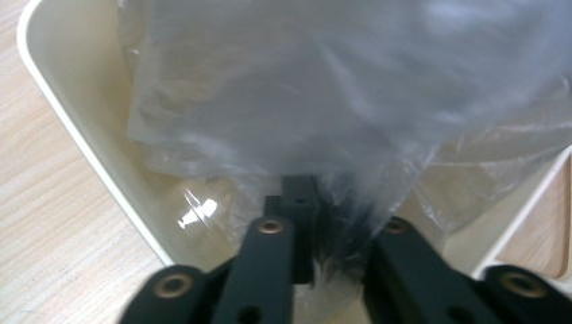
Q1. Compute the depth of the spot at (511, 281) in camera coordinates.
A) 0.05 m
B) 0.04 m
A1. A)

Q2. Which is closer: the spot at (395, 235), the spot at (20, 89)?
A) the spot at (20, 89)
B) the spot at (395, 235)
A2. B)

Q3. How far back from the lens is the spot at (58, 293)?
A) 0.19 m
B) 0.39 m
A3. A)

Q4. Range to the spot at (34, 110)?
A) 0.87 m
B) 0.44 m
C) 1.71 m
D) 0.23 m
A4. D)

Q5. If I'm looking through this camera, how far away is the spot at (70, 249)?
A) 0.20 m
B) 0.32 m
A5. A)

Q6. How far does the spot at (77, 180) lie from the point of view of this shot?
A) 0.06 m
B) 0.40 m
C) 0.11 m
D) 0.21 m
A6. D)

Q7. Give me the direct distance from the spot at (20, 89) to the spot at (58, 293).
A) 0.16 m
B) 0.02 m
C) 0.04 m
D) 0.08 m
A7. A)

